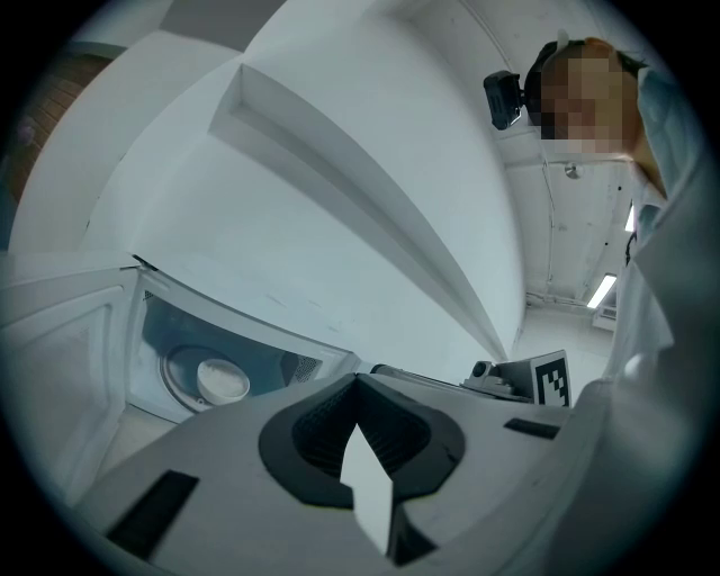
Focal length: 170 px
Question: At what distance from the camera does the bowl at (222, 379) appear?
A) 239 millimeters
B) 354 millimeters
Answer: A

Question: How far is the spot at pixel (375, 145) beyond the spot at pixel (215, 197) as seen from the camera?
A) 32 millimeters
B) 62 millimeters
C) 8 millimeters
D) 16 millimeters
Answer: B

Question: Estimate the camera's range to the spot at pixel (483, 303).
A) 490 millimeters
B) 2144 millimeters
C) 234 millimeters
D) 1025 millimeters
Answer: D

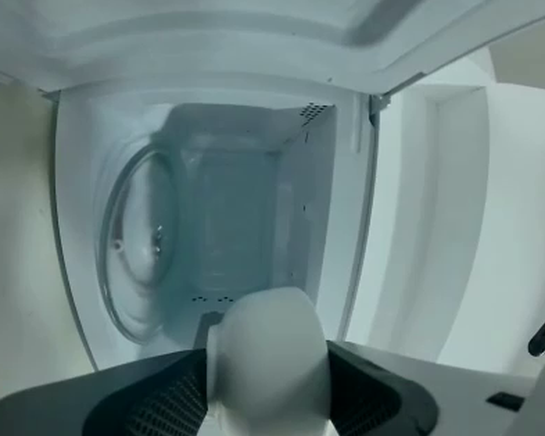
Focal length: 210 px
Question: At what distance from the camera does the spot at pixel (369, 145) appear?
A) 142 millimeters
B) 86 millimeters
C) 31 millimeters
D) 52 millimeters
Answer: A

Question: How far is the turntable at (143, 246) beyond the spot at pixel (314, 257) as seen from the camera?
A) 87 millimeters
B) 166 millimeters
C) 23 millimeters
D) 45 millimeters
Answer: D

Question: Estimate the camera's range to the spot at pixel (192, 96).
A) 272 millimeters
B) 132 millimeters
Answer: B

